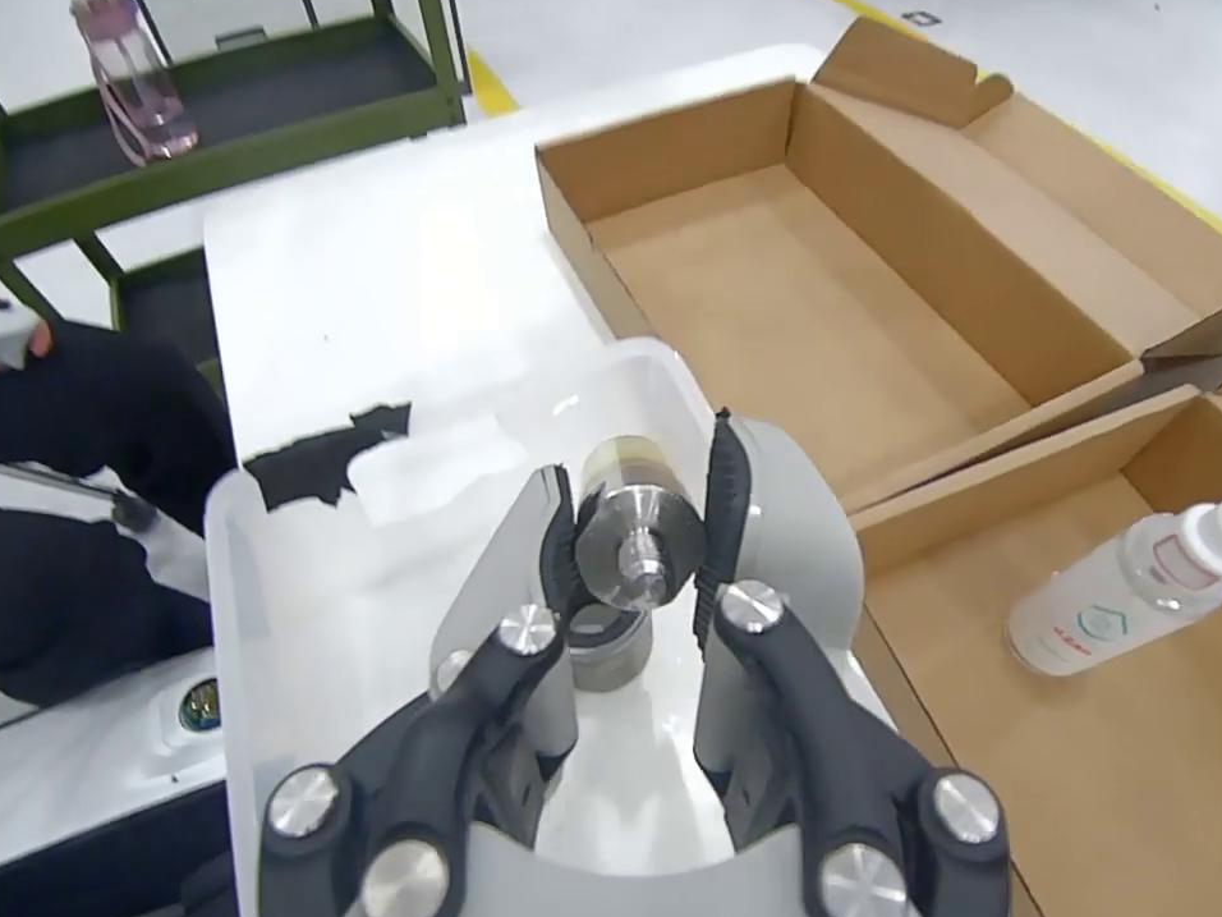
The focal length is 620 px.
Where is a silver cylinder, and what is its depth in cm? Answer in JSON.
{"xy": [646, 509], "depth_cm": 11.0}
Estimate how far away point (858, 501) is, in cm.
25.7
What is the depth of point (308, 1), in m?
1.52
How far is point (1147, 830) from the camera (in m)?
0.24
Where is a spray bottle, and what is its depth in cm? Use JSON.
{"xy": [1168, 571], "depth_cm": 19.7}
